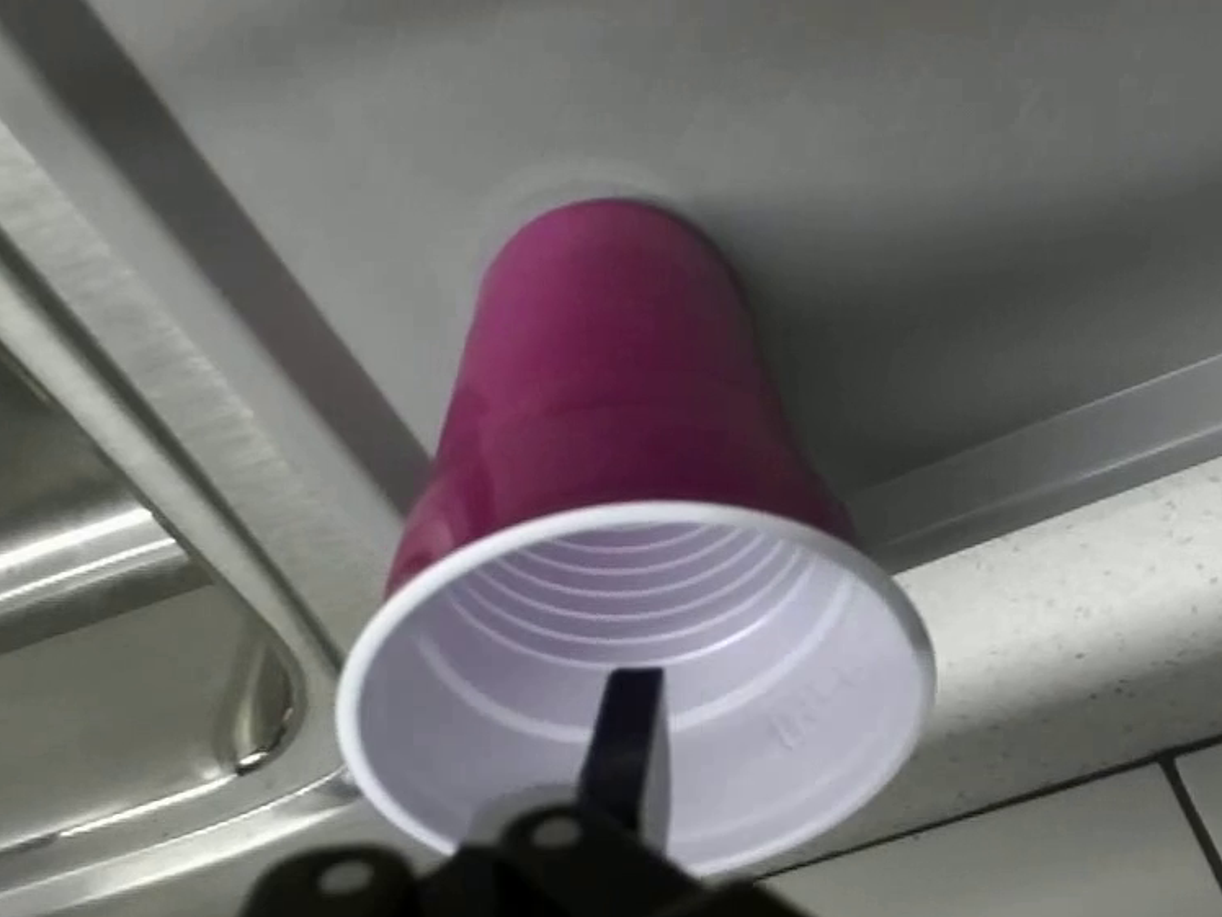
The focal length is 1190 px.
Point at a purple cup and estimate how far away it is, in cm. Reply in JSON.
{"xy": [626, 525], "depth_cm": 15.7}
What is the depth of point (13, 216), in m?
0.236
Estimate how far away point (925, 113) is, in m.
0.250
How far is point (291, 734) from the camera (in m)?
0.363
